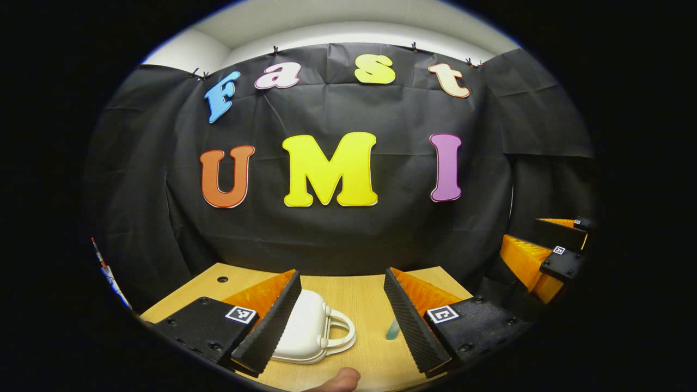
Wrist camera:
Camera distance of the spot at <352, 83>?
54.0 cm.

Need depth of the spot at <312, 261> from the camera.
59.2 cm.

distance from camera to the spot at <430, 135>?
55.2 cm.

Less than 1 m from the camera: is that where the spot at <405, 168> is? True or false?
True.

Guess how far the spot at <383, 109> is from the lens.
55.1 cm.

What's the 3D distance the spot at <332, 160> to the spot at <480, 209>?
63.8 cm.

